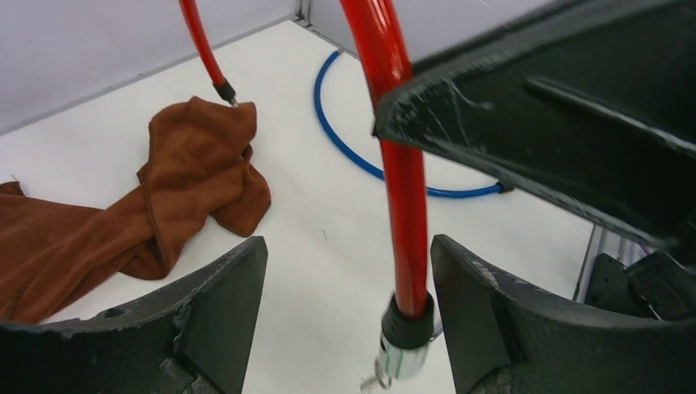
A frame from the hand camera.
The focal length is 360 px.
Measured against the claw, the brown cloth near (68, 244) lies left.
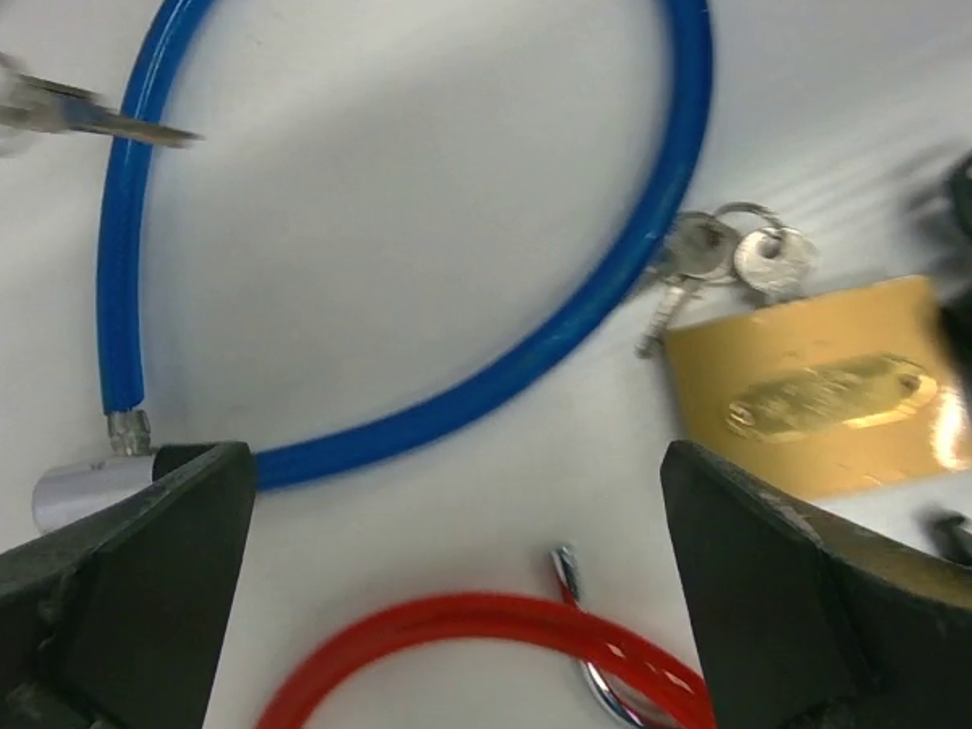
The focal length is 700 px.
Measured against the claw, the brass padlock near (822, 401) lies right.
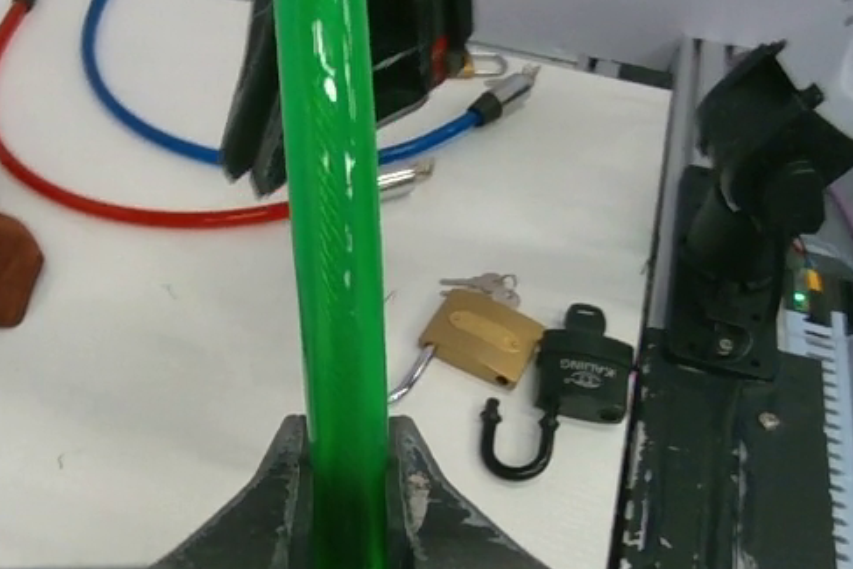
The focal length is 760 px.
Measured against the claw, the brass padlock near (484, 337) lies right.
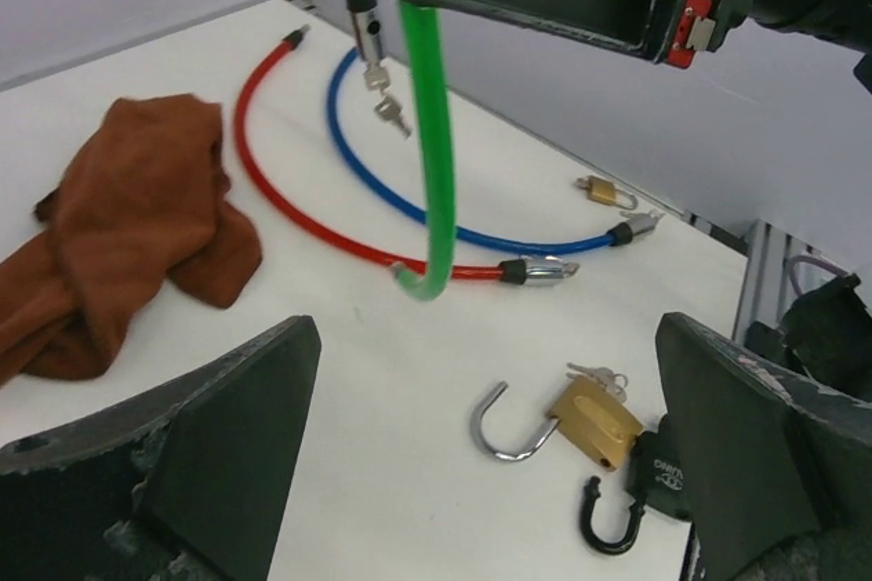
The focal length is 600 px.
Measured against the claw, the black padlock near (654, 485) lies right.
